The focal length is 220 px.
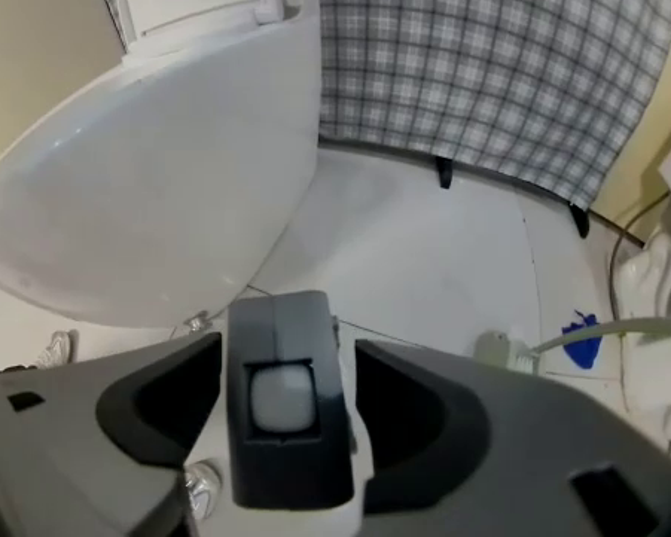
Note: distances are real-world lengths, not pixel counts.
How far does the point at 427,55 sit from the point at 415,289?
543 millimetres

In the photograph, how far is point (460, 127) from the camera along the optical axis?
524 millimetres

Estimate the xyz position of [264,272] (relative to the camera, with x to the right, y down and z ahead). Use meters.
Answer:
(-0.160, 0.013, 0.494)

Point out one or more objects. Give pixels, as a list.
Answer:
- dark grey block (284, 447)

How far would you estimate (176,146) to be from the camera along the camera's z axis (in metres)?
0.161

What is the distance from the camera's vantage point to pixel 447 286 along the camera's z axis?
0.510 m

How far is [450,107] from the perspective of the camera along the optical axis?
1.594ft

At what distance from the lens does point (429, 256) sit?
539mm

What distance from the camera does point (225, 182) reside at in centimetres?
25.1

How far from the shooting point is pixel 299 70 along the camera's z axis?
10.82 inches

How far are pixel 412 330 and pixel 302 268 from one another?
268 mm

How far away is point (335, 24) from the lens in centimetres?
35.8

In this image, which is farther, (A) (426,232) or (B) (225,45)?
(A) (426,232)

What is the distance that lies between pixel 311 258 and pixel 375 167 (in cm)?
37.0

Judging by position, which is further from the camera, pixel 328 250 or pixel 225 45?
pixel 328 250

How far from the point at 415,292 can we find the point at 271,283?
31.6 cm

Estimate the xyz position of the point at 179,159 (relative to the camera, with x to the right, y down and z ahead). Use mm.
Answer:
(-154, -107, 172)

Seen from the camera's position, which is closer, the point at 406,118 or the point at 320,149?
the point at 406,118
